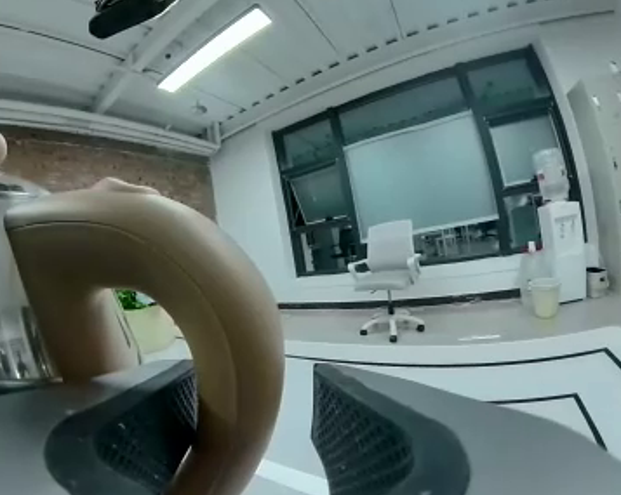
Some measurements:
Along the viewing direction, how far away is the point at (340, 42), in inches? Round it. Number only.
94
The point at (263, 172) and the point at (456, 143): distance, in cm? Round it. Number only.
245
